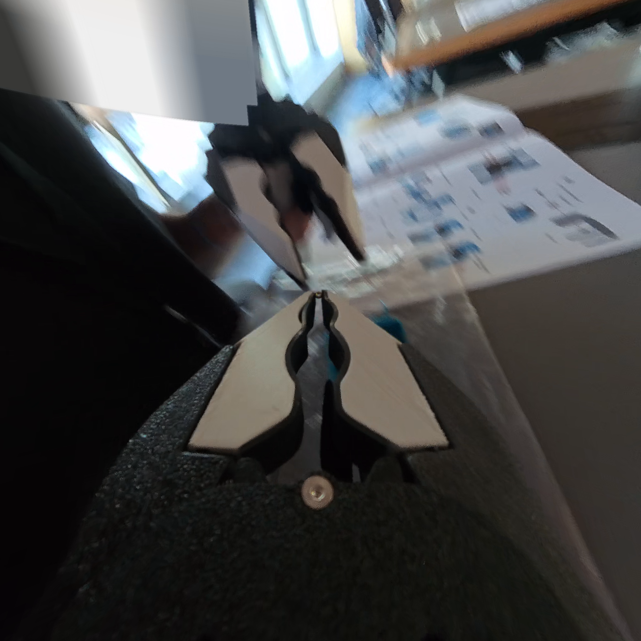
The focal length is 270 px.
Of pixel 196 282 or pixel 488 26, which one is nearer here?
pixel 196 282

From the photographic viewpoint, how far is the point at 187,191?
188.6 centimetres

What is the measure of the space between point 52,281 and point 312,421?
177mm

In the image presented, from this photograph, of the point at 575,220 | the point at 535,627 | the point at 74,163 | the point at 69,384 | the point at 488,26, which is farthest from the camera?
the point at 488,26

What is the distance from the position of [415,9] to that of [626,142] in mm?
1374

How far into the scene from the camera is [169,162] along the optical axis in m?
1.844

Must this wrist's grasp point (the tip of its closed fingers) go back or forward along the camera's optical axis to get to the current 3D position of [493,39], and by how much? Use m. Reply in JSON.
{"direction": "forward", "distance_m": 0.531}

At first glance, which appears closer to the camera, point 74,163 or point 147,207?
point 74,163

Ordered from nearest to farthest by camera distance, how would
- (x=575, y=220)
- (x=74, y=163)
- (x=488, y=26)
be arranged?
(x=74, y=163)
(x=575, y=220)
(x=488, y=26)

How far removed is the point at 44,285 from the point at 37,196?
0.175ft

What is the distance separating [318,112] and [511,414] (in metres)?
3.937

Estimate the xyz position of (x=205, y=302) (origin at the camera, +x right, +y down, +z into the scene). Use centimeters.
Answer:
(-10.9, -1.7, 25.5)

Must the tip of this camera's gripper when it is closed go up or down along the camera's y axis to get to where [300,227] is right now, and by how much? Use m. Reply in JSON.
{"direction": "up", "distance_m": 0.067}

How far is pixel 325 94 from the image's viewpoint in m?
3.385

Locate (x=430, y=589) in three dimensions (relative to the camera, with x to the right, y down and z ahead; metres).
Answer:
(0.016, 0.040, 0.040)

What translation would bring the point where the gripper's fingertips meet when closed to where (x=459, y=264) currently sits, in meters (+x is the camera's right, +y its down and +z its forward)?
(0.127, -0.035, 0.092)

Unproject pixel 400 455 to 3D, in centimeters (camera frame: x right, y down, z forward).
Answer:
(1.8, 3.1, 6.2)

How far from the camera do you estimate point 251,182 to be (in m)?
0.172

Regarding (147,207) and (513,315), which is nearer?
(513,315)

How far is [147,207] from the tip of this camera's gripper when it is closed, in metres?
0.210

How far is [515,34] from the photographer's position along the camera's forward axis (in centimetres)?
67.2

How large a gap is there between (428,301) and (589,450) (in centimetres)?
13.2

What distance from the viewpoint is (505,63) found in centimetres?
76.8

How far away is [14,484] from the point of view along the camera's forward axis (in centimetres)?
13.1

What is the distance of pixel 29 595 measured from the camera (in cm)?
14.8

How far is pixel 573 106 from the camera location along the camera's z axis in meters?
0.338

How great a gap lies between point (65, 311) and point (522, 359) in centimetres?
28.1
